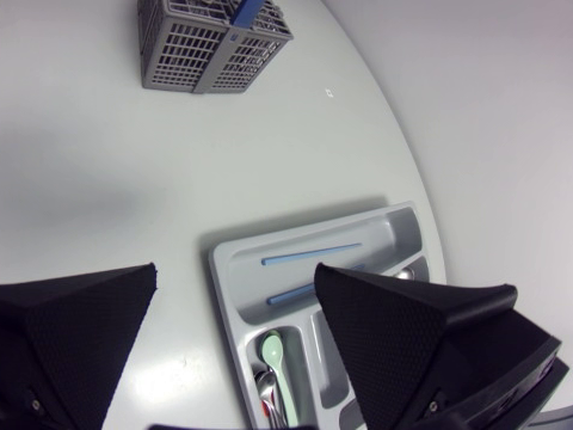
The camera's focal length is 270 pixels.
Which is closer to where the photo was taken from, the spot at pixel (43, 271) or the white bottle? not found
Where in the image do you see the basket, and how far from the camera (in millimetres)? (208, 48), 230 mm
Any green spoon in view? yes
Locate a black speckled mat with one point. not in frame
